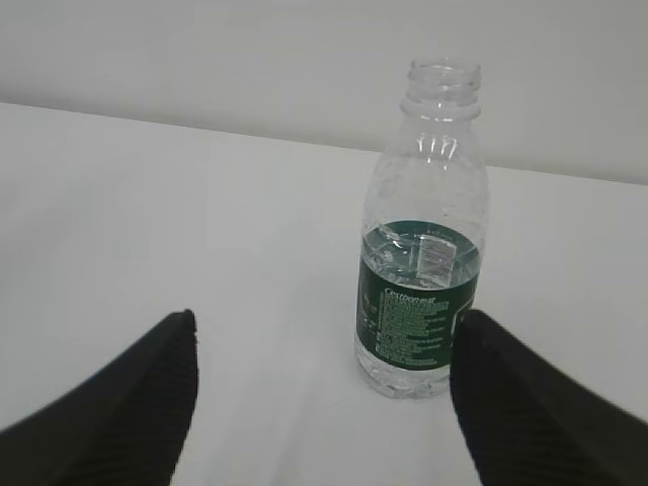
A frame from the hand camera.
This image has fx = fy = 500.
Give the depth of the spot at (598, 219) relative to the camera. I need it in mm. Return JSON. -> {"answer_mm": 430}
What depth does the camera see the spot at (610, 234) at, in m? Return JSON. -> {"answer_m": 0.411}
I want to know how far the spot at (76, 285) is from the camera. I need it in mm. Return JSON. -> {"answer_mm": 353}
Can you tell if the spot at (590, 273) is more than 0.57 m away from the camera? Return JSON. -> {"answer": false}
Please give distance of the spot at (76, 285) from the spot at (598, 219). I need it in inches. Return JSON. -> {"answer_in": 16.5}
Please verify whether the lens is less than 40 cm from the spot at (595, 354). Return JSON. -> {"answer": true}
